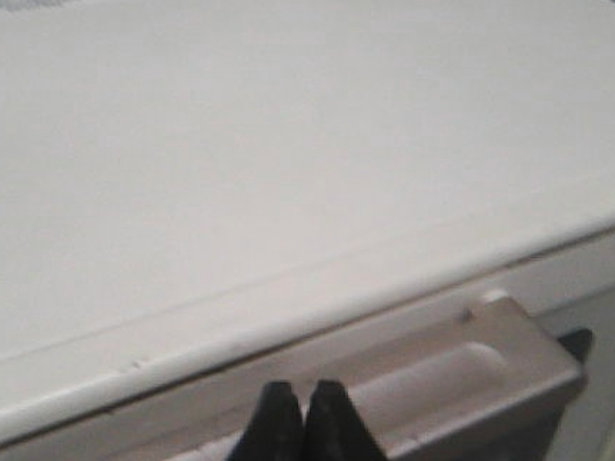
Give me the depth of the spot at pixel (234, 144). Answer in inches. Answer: 7.6 in
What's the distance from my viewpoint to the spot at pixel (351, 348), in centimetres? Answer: 15.7 cm
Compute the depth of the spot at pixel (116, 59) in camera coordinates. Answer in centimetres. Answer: 23.3 cm
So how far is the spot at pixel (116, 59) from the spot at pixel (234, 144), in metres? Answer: 0.068 m
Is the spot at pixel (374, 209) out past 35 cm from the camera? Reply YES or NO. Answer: NO
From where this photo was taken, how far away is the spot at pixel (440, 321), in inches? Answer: 6.6 in
